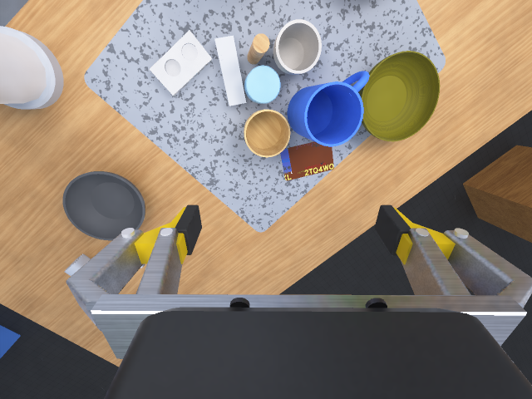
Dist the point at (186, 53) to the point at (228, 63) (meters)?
0.05 metres.
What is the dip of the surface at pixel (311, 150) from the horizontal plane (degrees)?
0°.
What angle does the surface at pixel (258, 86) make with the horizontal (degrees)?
0°.
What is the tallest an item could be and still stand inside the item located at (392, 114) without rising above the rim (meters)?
0.03 metres.
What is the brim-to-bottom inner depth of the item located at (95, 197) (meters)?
0.03 metres.
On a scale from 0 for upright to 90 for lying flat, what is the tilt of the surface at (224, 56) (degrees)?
90°.
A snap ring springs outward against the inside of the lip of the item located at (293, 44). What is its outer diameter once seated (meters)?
0.05 metres.
